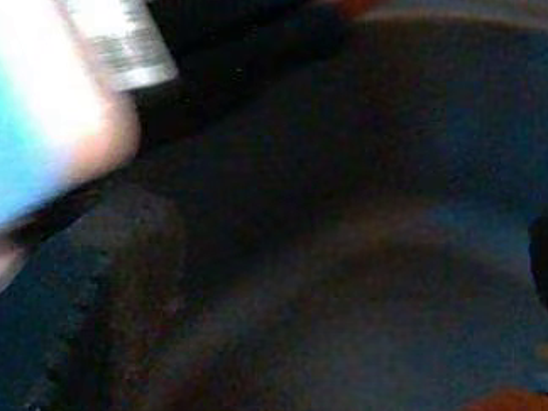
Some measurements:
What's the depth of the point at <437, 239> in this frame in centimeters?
Its depth is about 48.4 cm.
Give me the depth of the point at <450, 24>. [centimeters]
Around 42.6 cm.
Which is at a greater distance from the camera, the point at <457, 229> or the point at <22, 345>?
The point at <457, 229> is the more distant one.
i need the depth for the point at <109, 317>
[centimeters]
Looks like 7.7 cm.
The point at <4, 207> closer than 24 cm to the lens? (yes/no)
yes
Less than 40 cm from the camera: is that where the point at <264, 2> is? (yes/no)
yes
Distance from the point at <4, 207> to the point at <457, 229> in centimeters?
~41.6 cm
